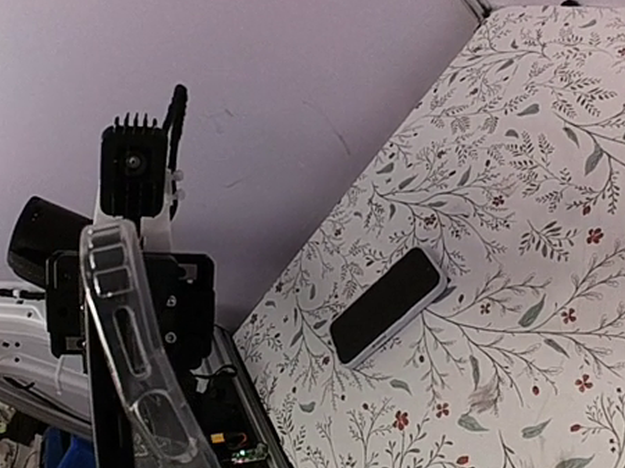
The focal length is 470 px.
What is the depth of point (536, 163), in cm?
46.9
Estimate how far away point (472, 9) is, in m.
0.742
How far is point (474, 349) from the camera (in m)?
0.416
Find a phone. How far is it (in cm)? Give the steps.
Location: (414, 282)
Edges: (336, 352), (434, 264)
Size in the image = sqrt((434 - 336)**2 + (352 - 264)**2) = 132 px
Real size ~ 14.8 cm
Distance = focal length * real size / size in the image = 470 * 14.8 / 132 = 52.7 cm
